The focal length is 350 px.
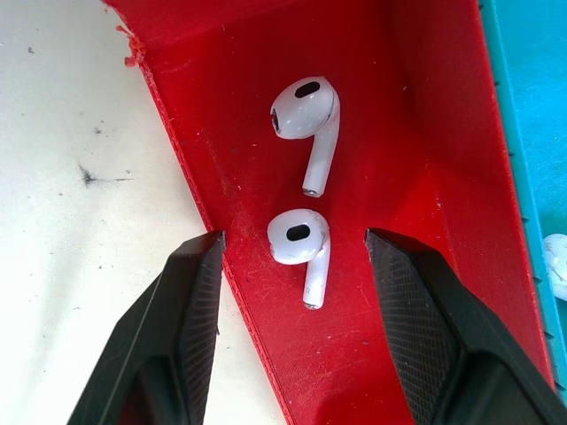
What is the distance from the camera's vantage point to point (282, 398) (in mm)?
133

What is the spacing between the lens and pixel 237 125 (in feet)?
0.358

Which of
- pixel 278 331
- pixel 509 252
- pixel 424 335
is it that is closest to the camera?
pixel 424 335

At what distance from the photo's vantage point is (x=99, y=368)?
0.061 meters

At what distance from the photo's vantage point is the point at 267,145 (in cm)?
11.1

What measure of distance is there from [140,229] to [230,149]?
0.141 feet

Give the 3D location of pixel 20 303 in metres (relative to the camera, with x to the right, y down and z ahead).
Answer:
(-0.092, 0.033, 0.122)

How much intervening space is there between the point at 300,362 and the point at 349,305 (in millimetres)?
29

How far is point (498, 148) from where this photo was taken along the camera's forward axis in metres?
0.081

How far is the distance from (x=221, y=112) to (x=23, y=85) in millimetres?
63

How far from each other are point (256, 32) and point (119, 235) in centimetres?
8.1

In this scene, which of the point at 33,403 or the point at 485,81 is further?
the point at 33,403

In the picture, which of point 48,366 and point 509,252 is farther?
point 48,366

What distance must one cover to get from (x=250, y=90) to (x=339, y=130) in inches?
1.22

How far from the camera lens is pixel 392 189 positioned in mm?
119

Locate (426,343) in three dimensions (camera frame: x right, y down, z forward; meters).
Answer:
(0.029, 0.026, 0.068)

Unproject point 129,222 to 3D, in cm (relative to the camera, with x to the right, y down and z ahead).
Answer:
(-5.1, 0.4, 11.9)

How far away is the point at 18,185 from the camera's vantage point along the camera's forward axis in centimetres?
11.4

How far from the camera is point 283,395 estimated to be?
13.3 centimetres

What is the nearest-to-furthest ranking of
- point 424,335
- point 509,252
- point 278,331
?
point 424,335, point 509,252, point 278,331

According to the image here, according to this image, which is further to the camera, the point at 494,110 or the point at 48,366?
the point at 48,366

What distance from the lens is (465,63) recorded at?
0.269 ft

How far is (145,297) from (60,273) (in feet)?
0.236
